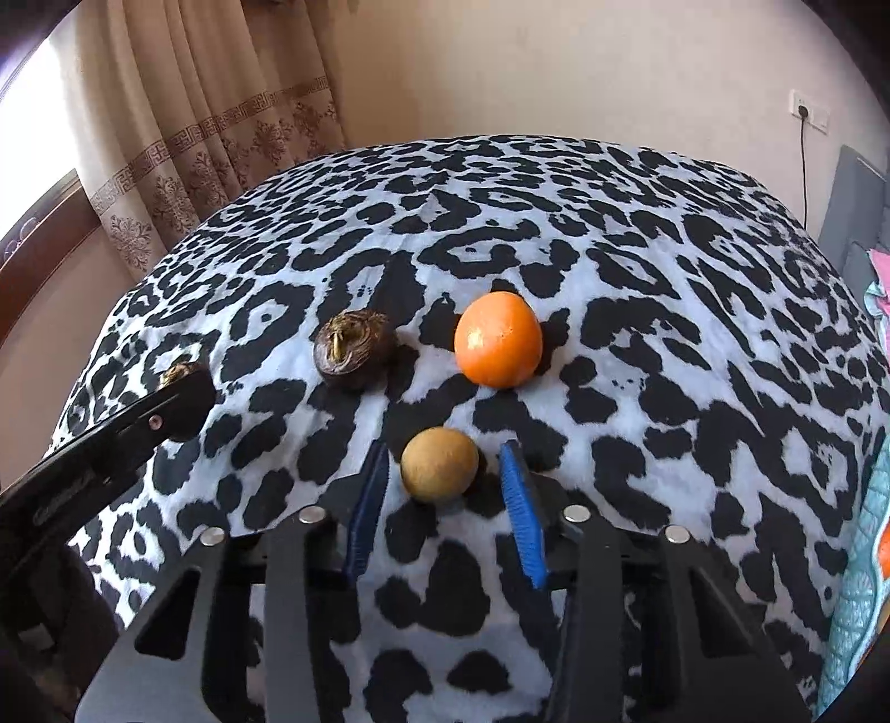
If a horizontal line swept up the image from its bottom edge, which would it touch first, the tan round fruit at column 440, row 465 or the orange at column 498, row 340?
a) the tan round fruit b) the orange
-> a
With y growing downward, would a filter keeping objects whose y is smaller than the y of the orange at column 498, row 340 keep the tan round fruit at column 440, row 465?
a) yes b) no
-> b
